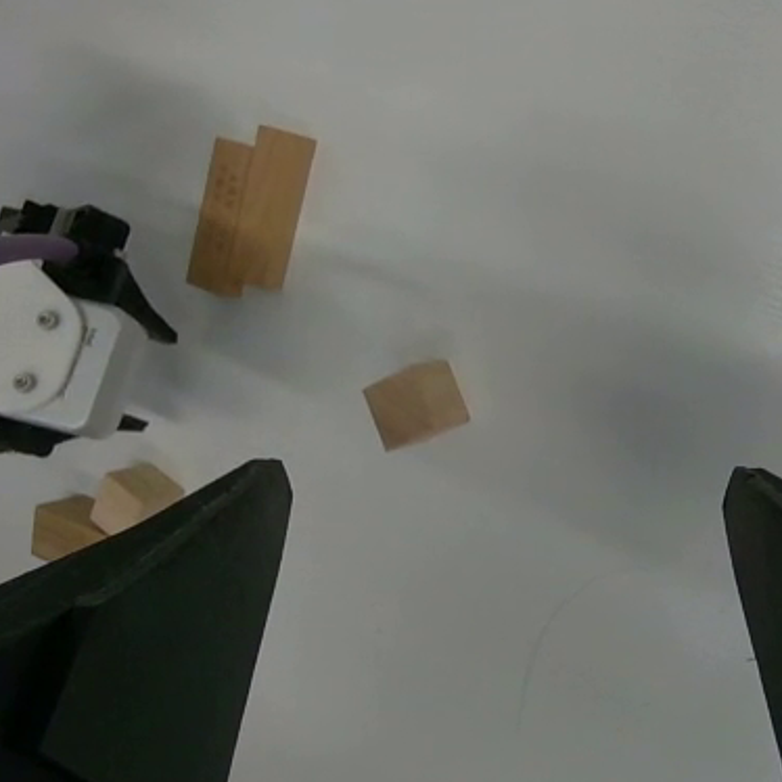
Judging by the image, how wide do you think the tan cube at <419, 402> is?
About 3.8 cm
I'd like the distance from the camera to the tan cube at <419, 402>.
About 34.5 cm
